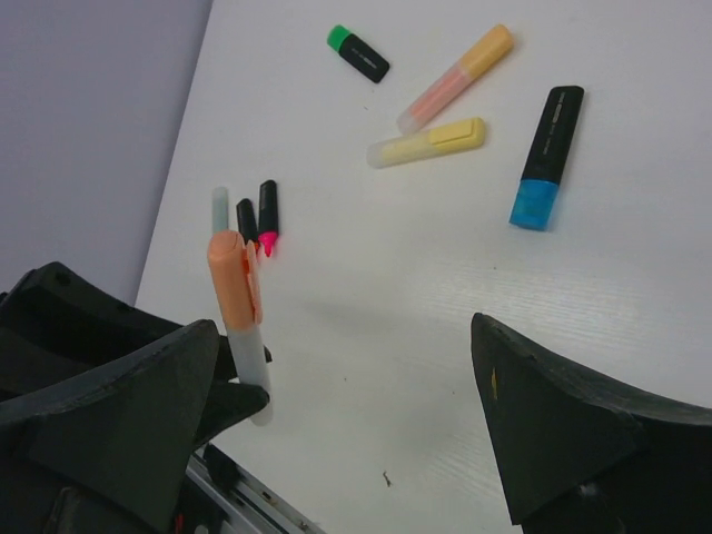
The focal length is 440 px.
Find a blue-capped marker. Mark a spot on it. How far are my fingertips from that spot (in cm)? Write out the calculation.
Where the fingertips would meet: pixel (342, 327), depth ≈ 14.9 cm
Blue-capped marker: pixel (542, 172), depth ≈ 30.1 cm
Forward = object depth − fingertip depth = 30.1 − 14.9 = 15.2 cm
Right of the fingertips ≈ 13.2 cm
Down from the fingertips ≈ -8.6 cm
Total distance = √(forward² + right² + down²) = √(15.2² + 13.2² + (-8.6)²) = 21.9 cm
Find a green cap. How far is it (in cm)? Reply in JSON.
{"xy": [337, 36], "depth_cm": 48.1}
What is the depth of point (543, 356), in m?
0.103
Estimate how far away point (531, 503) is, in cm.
9.9
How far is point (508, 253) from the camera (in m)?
0.322
